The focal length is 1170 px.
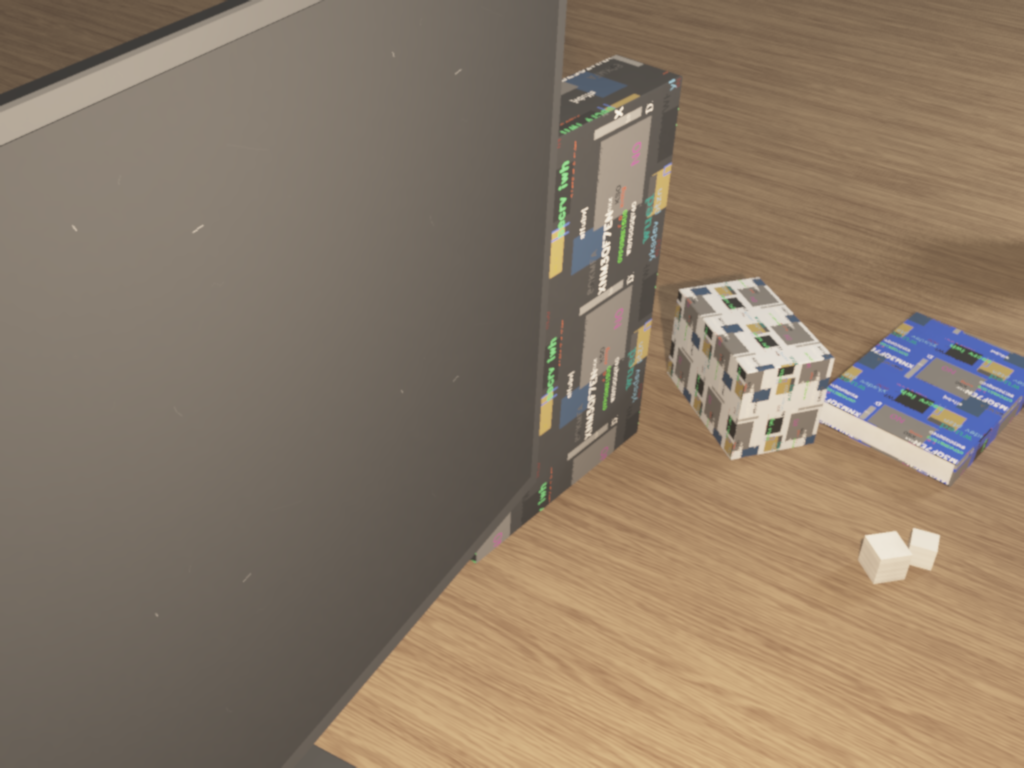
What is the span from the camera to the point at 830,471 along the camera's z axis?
2.900 ft

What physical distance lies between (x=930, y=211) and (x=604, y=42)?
1.812 feet

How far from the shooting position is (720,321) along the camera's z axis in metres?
0.89

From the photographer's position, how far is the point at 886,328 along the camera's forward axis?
41.11 inches

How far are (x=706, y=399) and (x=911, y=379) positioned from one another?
0.17m

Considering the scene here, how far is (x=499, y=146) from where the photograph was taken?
0.54 meters

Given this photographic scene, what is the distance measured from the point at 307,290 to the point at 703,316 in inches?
20.17

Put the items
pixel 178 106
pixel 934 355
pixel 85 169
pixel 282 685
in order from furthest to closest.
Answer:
pixel 934 355, pixel 282 685, pixel 178 106, pixel 85 169

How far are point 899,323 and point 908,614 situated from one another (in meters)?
0.36

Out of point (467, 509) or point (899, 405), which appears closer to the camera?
point (467, 509)

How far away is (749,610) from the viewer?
30.25 inches

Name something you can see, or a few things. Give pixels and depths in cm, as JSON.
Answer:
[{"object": "box", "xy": [748, 367], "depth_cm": 84.6}, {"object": "book", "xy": [928, 397], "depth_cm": 92.7}]

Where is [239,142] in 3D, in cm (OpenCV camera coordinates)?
(-8.7, -7.7, 37.5)

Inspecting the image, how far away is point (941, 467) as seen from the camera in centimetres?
87.4

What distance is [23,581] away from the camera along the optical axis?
0.35 m

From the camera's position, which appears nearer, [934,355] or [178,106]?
[178,106]

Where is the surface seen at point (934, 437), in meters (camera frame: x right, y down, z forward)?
(0.319, 0.040, 0.887)

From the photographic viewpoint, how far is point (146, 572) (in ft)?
1.33
